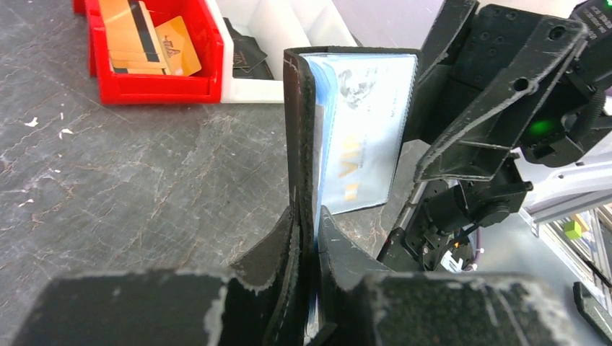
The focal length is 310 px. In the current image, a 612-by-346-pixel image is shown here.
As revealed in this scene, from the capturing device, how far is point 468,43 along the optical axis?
0.211 metres

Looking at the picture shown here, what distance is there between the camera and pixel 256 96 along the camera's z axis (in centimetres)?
39.2

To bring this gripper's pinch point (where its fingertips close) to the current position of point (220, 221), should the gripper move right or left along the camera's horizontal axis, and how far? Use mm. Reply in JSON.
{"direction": "left", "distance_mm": 92}

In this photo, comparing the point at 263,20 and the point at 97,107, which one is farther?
the point at 263,20

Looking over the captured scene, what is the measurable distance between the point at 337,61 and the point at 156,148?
0.252 meters

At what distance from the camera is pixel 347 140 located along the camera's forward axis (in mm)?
170

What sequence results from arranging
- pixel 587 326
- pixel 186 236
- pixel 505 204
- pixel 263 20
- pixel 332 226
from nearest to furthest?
pixel 332 226 < pixel 186 236 < pixel 505 204 < pixel 263 20 < pixel 587 326

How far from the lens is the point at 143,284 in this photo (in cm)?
3.3

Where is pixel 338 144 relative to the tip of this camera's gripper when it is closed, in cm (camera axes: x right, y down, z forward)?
(1.7, -3.4, 1.9)

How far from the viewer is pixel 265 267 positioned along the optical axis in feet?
0.252

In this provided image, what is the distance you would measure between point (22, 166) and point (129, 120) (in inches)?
3.84

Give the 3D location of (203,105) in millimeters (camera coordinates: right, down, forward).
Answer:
(-132, -84, 383)

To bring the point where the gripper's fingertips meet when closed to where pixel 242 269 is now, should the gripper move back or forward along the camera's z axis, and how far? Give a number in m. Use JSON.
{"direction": "back", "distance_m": 0.074}

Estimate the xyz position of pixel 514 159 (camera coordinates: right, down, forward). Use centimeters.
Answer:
(27.1, -1.9, 41.2)

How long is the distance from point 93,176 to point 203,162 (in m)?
0.103

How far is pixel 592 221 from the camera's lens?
0.938 m

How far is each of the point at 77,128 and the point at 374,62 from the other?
289 mm

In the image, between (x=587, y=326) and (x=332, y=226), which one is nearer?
(x=332, y=226)

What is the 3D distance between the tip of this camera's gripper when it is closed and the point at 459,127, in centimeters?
9.7

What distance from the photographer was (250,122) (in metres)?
0.410

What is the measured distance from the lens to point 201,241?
0.304 meters

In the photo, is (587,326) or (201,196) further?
(587,326)

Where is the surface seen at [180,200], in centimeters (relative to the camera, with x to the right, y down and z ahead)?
(-13.1, 2.7, 31.2)

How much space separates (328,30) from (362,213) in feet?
1.021

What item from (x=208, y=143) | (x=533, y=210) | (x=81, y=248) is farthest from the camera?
(x=533, y=210)

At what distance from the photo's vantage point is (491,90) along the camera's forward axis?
176 mm

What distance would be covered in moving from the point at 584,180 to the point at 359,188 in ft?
1.239
